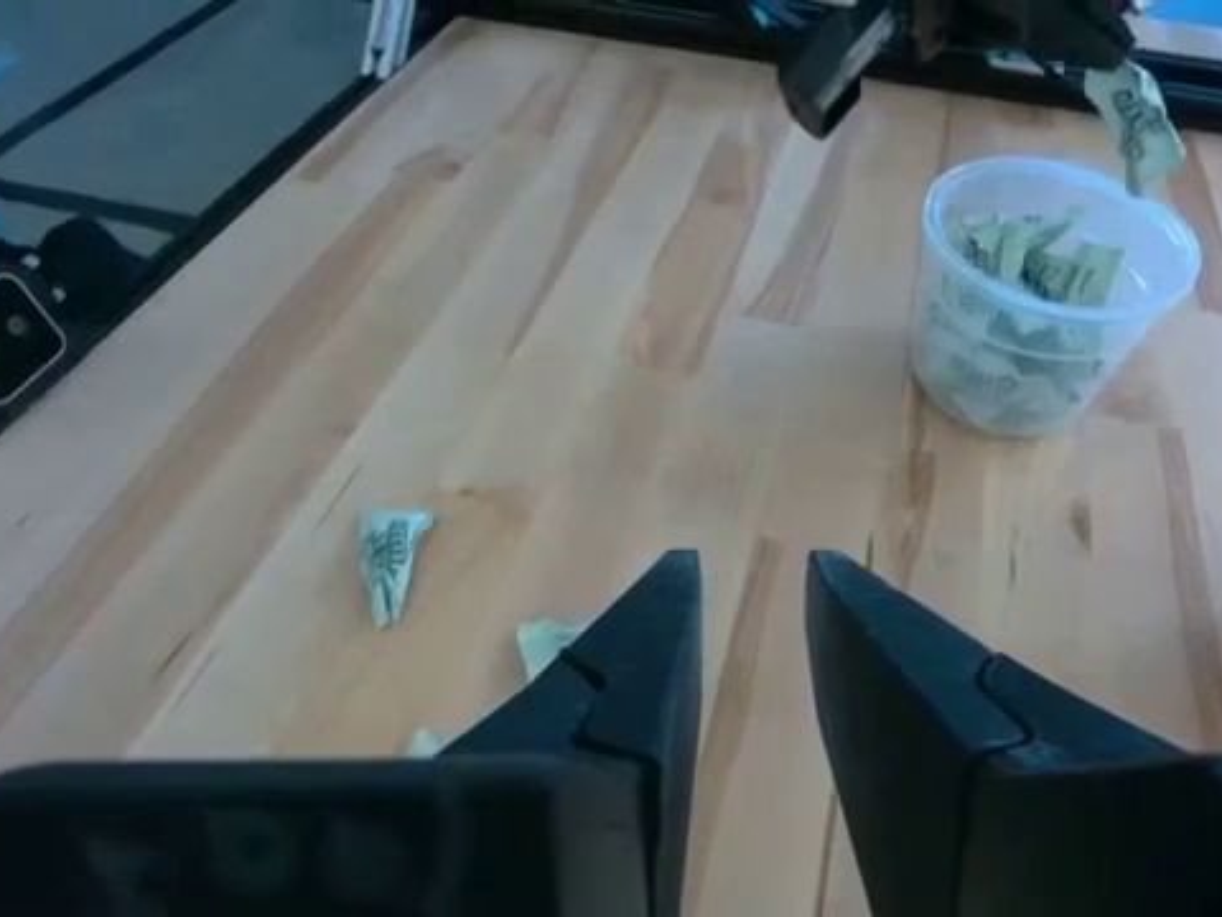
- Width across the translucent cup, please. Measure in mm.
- roughly 88 mm
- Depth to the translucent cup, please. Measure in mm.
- roughly 308 mm
